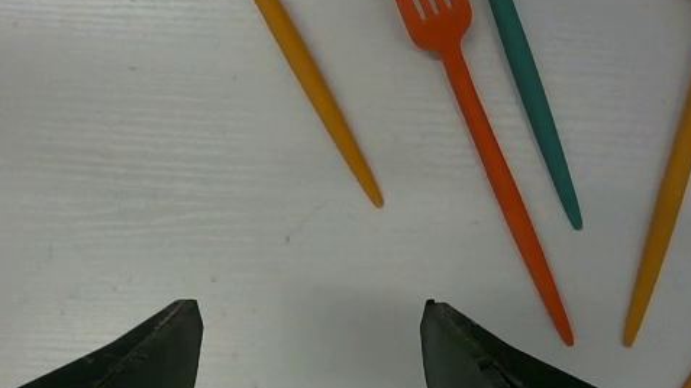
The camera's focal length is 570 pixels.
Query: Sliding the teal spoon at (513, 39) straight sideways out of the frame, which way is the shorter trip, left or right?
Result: Right.
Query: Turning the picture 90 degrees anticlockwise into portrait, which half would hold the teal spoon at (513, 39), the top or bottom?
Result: Top.
